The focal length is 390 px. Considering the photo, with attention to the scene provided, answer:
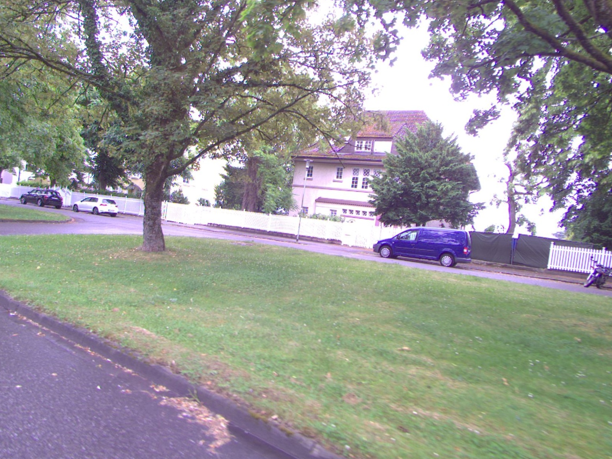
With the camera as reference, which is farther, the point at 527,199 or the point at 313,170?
the point at 527,199

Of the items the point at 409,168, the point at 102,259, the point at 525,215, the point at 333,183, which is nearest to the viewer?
the point at 102,259

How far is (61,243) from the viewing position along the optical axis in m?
11.5

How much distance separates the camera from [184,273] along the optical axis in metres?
8.74

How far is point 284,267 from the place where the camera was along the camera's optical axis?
36.7ft

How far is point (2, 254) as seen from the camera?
8827 mm

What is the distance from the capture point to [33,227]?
16.0m

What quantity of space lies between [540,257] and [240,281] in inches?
761

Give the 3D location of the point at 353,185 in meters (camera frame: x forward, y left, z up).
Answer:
(36.03, -4.32, 3.87)

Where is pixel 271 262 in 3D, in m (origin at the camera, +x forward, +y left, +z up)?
(11.79, 1.06, -0.98)

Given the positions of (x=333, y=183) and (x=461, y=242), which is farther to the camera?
(x=333, y=183)

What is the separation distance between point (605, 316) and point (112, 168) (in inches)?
1726

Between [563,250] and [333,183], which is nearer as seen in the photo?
[563,250]

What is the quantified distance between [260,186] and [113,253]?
71.1ft

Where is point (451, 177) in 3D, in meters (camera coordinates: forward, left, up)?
(25.65, -9.41, 3.20)

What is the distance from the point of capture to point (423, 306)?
24.3 feet

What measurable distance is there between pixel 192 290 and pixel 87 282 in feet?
6.26

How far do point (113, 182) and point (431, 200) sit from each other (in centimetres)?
3512

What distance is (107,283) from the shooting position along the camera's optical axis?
7084 mm

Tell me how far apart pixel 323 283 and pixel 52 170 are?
20.3m

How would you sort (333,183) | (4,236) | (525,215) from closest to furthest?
1. (4,236)
2. (333,183)
3. (525,215)

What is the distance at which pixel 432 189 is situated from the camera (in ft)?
78.2

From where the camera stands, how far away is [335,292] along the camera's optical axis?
27.1ft
